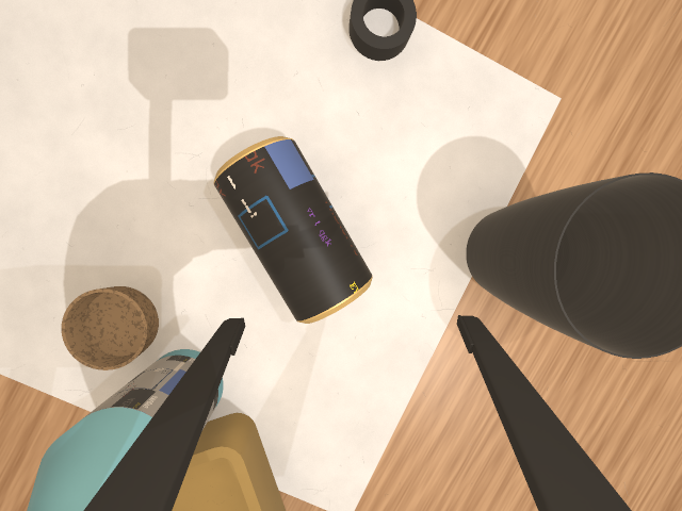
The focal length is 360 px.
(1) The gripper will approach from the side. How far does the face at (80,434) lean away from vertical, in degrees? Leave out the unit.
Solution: 29
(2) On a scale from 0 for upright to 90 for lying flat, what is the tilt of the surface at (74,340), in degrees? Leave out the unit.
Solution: 4
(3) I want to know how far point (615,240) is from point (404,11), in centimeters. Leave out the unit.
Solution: 22.7
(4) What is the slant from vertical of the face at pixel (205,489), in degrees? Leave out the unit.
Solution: 90
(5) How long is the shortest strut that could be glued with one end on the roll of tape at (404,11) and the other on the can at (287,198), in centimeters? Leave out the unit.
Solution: 9.5
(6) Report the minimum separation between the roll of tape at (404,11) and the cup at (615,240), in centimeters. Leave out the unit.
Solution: 14.8
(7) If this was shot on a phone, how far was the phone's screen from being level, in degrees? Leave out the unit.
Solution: 5
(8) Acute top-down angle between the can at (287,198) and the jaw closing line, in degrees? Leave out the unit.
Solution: 61
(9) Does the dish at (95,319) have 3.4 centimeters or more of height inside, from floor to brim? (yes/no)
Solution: no
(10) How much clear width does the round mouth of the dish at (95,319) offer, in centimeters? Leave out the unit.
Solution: 5.8
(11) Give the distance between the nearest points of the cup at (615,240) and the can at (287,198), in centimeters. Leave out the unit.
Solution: 8.2
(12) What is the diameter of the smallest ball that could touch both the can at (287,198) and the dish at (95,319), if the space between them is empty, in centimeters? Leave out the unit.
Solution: 9.8
